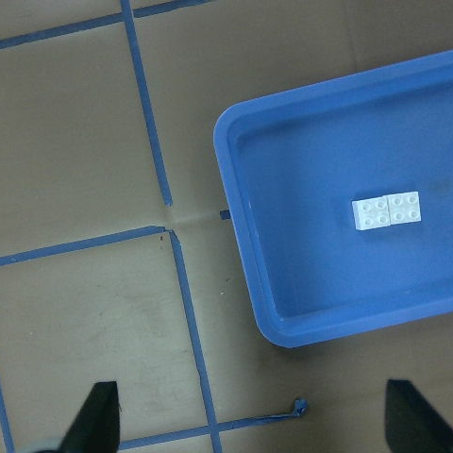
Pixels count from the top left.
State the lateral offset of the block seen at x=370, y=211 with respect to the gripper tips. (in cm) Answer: About 14.7 centimetres right.
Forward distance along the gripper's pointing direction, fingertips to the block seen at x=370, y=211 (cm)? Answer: The block seen at x=370, y=211 is 31.9 centimetres ahead.
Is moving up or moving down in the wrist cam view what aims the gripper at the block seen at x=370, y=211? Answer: Go up to aim at the block seen at x=370, y=211.
